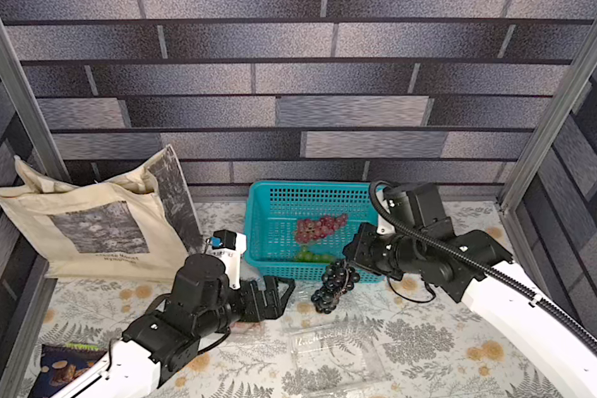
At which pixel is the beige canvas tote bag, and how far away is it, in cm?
(142, 223), 94.9 cm
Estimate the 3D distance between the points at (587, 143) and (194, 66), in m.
0.857
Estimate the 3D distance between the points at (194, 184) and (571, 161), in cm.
90.7
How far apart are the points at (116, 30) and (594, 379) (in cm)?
96.5
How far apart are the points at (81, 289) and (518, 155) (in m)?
1.125
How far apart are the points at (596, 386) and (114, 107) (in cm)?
101.6
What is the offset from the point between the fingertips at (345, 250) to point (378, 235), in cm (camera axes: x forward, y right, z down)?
-9.4, 3.4, -2.5
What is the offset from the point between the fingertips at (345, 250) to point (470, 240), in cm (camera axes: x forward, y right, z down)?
-24.4, 10.9, -1.7
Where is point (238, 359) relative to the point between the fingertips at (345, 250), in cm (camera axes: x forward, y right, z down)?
14.8, -19.7, 22.8
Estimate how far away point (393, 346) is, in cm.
96.6
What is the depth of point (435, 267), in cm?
55.0
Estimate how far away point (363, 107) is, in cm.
107.0
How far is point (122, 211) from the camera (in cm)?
92.3
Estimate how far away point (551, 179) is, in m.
1.098
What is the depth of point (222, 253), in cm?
71.2
